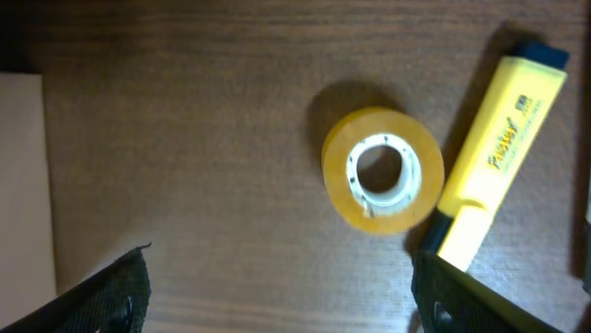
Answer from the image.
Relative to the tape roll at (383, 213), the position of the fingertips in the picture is lower.
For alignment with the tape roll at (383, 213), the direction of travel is right.
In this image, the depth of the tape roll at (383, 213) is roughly 15 cm.
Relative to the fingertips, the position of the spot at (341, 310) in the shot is lower.
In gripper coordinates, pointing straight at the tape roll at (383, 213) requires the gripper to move down.
